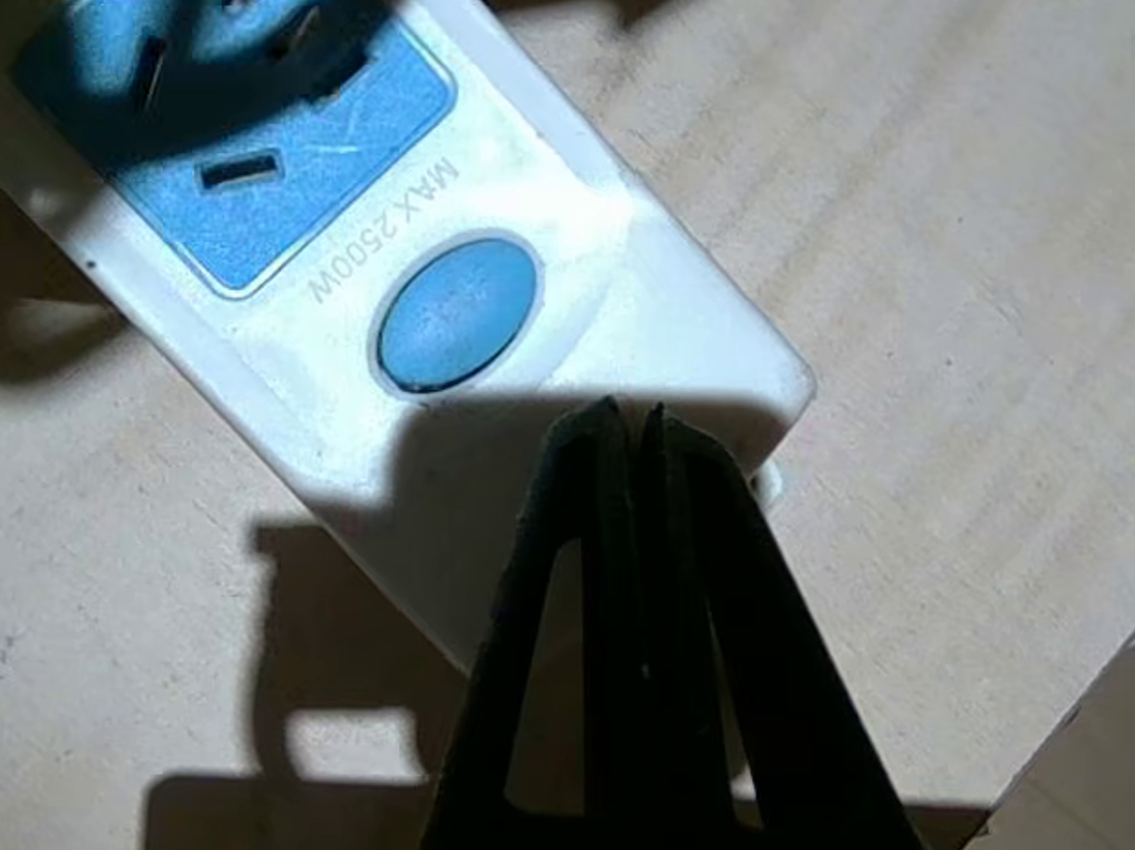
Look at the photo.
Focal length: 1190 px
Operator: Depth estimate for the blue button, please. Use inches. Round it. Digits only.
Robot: 6
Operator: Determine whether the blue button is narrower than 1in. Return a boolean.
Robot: true
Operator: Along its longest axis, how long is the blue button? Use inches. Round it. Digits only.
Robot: 1
